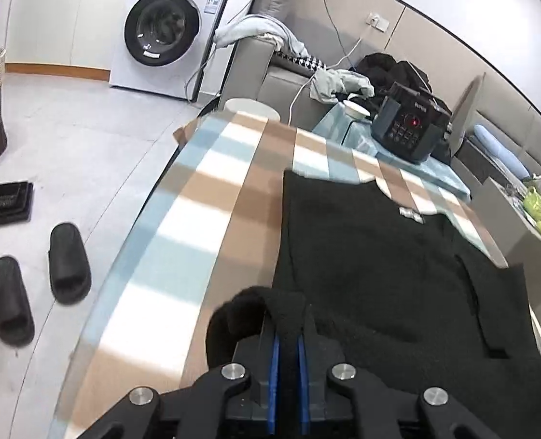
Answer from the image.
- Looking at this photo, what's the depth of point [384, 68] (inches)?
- 78.7 in
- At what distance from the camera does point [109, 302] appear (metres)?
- 0.230 m
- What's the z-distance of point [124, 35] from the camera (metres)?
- 1.555 m
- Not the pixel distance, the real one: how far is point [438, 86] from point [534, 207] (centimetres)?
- 193.9 cm
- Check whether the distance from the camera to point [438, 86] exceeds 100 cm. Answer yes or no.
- yes
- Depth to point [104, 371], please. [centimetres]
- 18.3 cm
